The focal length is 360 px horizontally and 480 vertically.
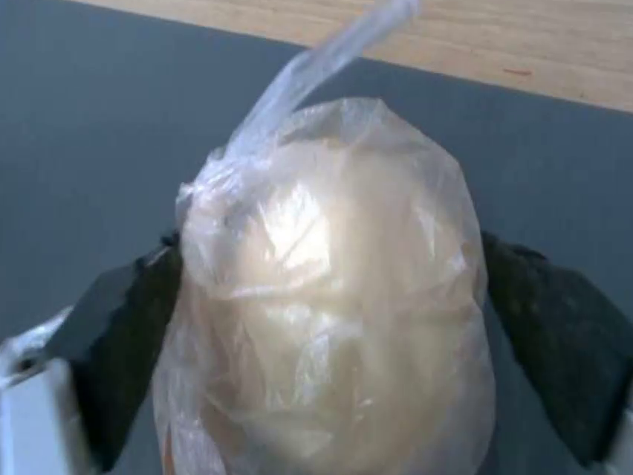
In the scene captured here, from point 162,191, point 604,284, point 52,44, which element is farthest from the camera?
point 52,44

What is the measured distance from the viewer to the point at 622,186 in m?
0.148

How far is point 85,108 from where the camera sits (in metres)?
0.200

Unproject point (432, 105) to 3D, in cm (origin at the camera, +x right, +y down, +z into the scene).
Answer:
(5.6, -4.7, 17.7)

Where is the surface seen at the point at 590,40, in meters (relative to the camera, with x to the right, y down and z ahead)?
(0.140, -0.075, 0.190)

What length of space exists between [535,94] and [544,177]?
0.133 feet

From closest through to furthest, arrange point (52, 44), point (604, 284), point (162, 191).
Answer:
point (604, 284)
point (162, 191)
point (52, 44)

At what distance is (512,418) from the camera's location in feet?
0.379

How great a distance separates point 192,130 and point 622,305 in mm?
187

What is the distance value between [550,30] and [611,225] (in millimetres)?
98

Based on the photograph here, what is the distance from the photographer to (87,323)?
0.081 metres

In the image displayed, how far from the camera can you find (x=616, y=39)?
18.9cm

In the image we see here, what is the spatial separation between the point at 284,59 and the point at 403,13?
70mm

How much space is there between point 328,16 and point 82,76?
15.1cm

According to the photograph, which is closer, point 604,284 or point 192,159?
point 604,284

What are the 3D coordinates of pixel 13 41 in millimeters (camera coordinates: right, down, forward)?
(-206, -100, 240)

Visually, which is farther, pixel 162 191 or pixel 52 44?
pixel 52 44

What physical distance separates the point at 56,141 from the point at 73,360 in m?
0.159

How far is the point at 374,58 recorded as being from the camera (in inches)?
7.76

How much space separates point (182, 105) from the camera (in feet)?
0.634

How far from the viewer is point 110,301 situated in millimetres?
88

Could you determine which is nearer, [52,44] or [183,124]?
[183,124]

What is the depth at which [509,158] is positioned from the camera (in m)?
0.158
